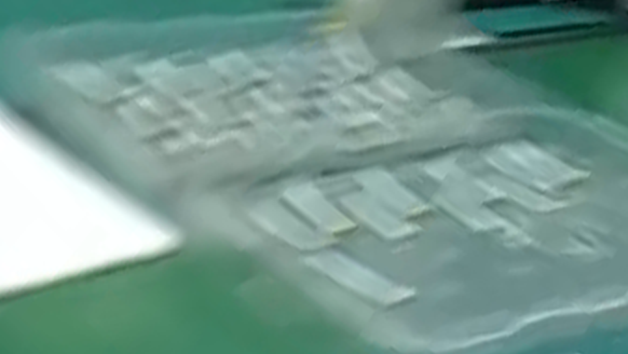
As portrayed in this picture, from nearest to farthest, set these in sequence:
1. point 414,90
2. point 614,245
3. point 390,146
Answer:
point 614,245, point 390,146, point 414,90

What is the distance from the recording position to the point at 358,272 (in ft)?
2.285

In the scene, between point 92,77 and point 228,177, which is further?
point 92,77

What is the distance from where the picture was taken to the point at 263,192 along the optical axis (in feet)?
2.560

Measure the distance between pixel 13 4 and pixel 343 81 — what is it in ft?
0.917

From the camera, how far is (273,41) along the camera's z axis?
101.4 cm

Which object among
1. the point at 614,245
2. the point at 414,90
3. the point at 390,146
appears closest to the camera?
the point at 614,245

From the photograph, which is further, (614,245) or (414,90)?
(414,90)

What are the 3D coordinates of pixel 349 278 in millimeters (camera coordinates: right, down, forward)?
(18, 51, 690)

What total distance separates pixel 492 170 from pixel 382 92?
0.137 metres

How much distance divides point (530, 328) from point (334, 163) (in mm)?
250

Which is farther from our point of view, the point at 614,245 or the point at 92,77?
the point at 92,77

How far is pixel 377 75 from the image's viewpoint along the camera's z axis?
981 mm

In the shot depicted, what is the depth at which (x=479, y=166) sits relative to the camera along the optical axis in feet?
2.760

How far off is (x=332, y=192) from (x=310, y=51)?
9.97 inches

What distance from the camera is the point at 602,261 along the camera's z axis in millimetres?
756

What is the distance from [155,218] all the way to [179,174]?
6.3 cm

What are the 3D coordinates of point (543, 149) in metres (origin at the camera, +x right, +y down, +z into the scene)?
(0.145, -0.017, 0.863)

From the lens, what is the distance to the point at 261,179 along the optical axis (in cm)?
79.5

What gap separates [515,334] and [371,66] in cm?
43.6

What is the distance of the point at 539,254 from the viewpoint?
740mm

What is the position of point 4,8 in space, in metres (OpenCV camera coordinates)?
(-0.236, -0.129, 1.076)

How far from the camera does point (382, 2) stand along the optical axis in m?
1.125
